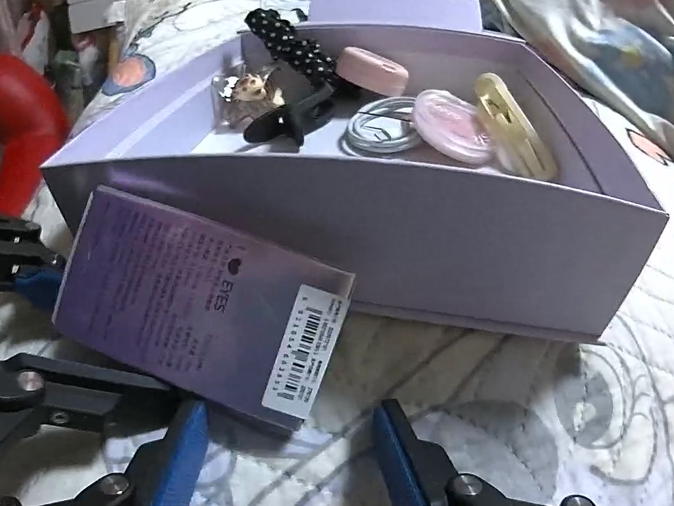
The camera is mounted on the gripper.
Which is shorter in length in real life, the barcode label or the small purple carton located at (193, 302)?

the barcode label

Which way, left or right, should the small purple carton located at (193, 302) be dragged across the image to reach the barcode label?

right

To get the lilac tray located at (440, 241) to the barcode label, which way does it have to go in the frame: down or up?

down

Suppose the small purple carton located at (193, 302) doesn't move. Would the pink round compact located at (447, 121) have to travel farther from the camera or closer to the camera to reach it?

closer

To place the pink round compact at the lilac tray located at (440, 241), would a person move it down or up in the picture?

down

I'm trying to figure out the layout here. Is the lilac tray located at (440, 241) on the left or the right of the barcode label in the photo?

right

